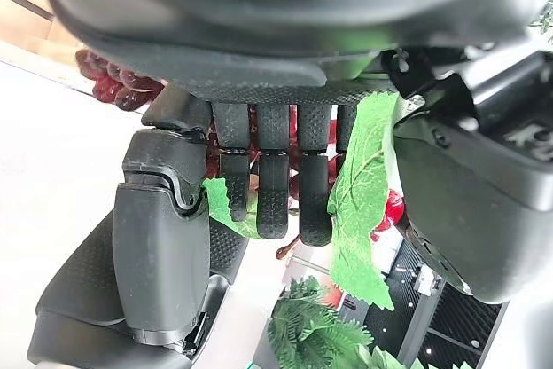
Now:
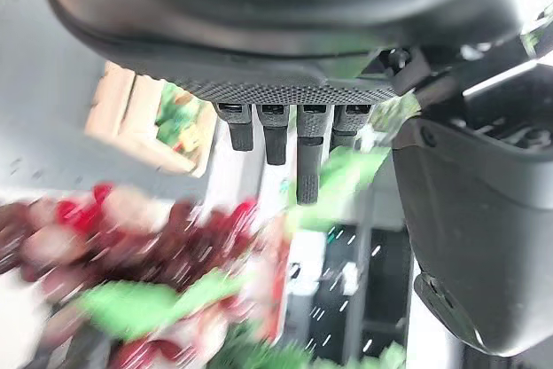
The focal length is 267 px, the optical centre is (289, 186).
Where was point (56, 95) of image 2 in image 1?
hidden
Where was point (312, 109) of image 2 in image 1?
on the gripper
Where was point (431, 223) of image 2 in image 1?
on the gripper
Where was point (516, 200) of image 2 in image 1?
on the gripper
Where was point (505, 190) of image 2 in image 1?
on the gripper
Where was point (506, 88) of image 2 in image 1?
on the gripper
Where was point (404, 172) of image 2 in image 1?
on the gripper
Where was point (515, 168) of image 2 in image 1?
on the gripper
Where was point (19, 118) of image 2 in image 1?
hidden
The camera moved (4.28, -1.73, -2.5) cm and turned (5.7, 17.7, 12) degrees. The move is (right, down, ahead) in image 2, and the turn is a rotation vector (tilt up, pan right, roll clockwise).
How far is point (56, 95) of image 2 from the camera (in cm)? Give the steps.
Same point in image 1: hidden, so can't triangulate
Depth by eye ≈ 48.3 cm
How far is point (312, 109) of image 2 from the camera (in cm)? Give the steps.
Same point in image 1: it moves with the camera, so can't triangulate
Depth by eye ≈ 10.3 cm
